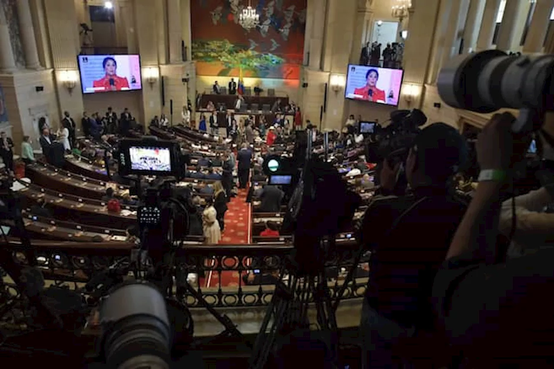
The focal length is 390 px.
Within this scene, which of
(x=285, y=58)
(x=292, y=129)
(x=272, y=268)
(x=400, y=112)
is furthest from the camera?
(x=285, y=58)

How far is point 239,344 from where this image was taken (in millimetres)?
2953

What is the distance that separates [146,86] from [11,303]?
15801mm

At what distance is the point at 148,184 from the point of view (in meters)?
2.90

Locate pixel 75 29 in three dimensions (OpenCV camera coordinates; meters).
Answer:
(-7.45, -5.75, 14.29)

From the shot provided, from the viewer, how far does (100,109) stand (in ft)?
54.1

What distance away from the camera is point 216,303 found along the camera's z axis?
3.30 m

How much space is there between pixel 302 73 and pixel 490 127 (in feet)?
72.3

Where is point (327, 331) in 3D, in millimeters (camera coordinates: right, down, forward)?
(312, 908, 2387)

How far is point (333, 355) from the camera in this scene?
2.34 metres

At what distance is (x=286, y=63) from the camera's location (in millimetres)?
23812

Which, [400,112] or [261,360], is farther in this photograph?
[400,112]

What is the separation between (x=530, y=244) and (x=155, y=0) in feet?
60.3

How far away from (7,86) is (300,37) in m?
16.4

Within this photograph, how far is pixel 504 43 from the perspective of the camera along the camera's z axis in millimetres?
11312

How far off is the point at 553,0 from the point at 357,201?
31.6ft

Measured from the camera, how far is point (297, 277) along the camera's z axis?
238cm

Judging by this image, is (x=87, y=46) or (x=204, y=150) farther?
(x=87, y=46)

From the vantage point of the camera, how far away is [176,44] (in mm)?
18094

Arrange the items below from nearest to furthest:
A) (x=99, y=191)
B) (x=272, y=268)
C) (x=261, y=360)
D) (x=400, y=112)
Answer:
(x=261, y=360) → (x=400, y=112) → (x=272, y=268) → (x=99, y=191)

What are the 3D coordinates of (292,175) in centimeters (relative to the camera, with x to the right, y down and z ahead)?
(11, -6, 278)

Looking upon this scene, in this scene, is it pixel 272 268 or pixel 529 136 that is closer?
pixel 529 136

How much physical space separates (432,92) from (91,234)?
1217 centimetres
